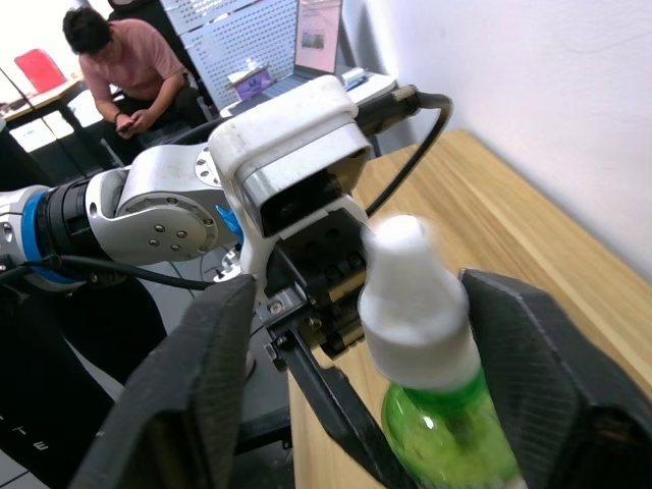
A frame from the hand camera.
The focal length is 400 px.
1. Which is closer: the spot at pixel (x=348, y=278), the spot at pixel (x=289, y=23)?
the spot at pixel (x=348, y=278)
2. distance from camera to the spot at pixel (x=489, y=160)?
48.7 centimeters
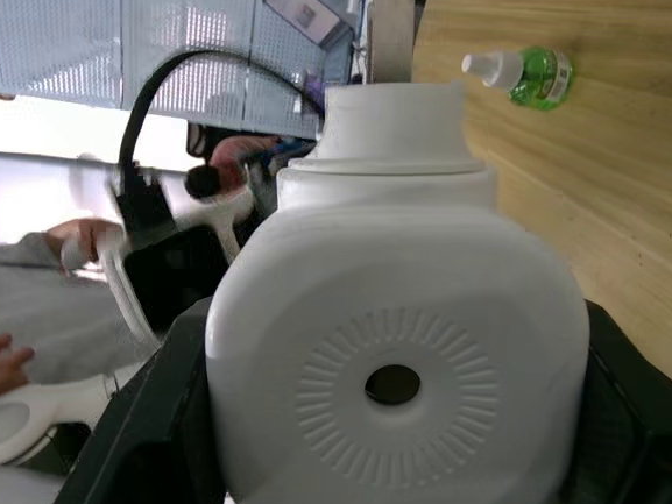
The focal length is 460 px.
3. distance from camera to the spot at pixel (x=220, y=291)?
6.6 centimeters
